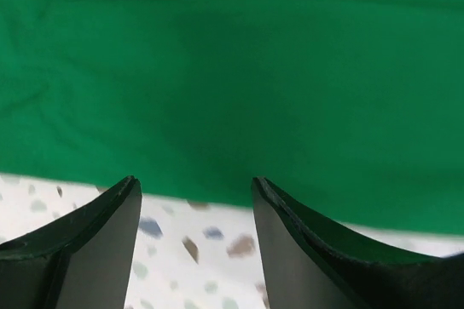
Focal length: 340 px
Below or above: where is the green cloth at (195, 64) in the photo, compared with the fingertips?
The green cloth at (195, 64) appears above the fingertips in the photo.
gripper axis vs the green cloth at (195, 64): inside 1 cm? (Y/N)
N
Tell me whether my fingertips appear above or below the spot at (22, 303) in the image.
The fingertips appear above the spot at (22, 303) in the image.
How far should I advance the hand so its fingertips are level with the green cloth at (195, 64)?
Roughly 5.3 cm ahead of the tips.
